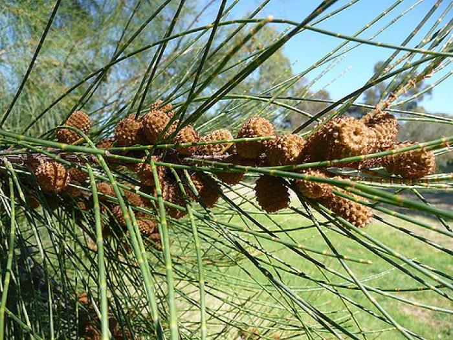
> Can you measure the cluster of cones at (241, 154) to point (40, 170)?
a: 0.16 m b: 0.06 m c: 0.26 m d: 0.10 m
b: 0.06 m
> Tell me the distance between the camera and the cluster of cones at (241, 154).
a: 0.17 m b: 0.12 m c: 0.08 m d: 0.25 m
a: 0.17 m
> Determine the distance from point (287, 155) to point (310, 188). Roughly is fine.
0.01 m
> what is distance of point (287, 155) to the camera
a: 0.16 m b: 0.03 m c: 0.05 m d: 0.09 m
a: 0.16 m
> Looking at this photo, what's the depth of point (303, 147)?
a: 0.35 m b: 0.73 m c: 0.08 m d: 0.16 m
d: 0.16 m
